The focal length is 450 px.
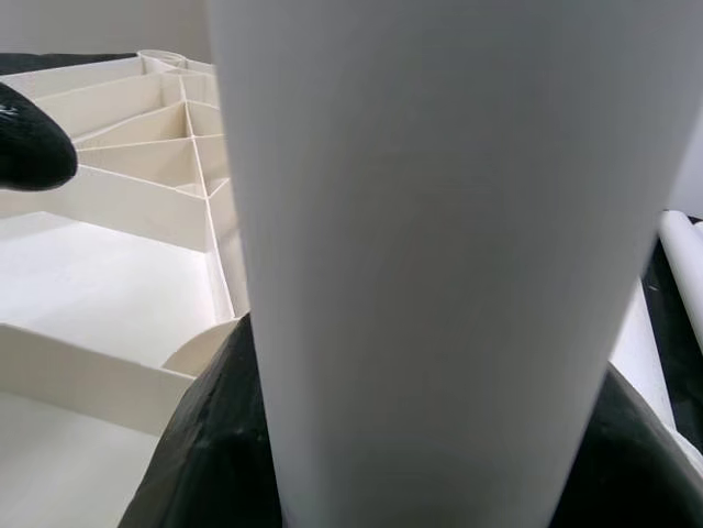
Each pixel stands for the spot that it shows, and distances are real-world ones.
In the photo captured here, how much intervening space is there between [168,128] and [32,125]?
238mm

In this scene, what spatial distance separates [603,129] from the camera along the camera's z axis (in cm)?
3.9

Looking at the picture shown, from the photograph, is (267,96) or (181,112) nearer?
(267,96)

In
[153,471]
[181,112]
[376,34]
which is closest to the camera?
[376,34]

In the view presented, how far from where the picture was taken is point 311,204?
0.044 meters

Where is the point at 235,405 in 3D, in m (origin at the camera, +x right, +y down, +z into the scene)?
(-0.015, 0.020, 0.060)

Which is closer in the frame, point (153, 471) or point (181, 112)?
point (153, 471)

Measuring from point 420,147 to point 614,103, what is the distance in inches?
0.68

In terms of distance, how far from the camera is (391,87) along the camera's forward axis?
0.125 ft

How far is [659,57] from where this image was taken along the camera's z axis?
0.038 meters

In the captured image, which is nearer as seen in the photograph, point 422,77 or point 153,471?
point 422,77

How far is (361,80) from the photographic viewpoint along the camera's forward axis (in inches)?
1.50

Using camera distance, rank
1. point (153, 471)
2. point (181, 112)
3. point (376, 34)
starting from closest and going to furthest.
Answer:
point (376, 34), point (153, 471), point (181, 112)

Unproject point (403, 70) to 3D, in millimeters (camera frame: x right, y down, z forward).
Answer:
(4, -16, 37)

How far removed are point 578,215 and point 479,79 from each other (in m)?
0.017

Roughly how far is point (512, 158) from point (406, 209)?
10 mm

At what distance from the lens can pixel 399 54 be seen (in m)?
0.037

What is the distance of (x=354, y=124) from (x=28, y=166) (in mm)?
90

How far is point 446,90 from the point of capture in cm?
3.8

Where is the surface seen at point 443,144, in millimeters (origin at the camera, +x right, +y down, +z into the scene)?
(8, -10, 39)

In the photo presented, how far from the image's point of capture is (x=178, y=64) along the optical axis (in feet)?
1.395

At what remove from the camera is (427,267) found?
4.5 cm
